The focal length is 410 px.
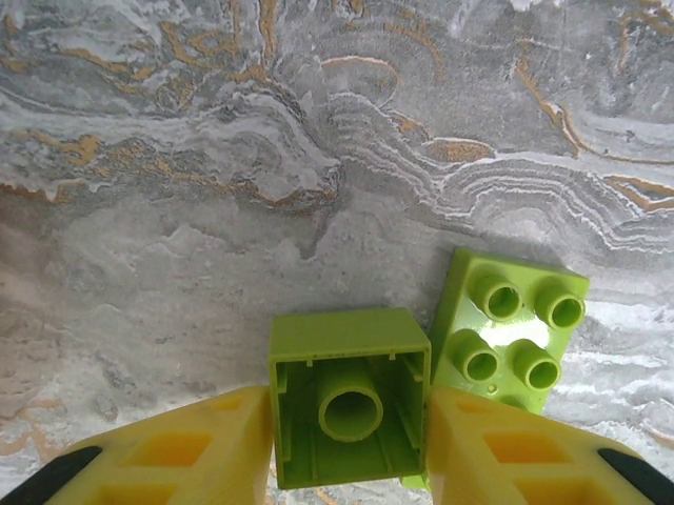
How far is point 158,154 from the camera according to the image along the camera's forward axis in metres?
0.087

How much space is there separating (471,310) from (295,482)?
54mm

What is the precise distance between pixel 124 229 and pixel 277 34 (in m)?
0.053

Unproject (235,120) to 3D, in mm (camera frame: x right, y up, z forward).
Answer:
(-23, 28, 87)

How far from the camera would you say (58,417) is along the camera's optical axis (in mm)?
100

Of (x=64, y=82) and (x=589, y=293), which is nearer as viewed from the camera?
(x=64, y=82)

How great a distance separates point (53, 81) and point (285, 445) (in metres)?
0.088

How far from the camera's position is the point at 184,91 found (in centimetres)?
8.4

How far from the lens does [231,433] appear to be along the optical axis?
0.068m

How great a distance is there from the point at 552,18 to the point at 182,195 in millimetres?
90

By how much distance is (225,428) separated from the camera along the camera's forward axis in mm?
69

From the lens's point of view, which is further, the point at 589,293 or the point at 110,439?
the point at 589,293

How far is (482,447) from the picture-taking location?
0.063 m

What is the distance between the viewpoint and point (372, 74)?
0.289 feet

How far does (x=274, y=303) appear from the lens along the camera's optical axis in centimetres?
9.9

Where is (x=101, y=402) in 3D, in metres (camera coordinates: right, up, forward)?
(-0.059, -0.037, 0.100)

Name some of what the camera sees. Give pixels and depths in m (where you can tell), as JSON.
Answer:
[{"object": "grey marbled tabletop", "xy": [212, 158], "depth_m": 0.088}, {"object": "lime green studded brick", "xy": [516, 327], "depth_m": 0.098}, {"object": "lime green square plastic brick", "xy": [348, 359]}]
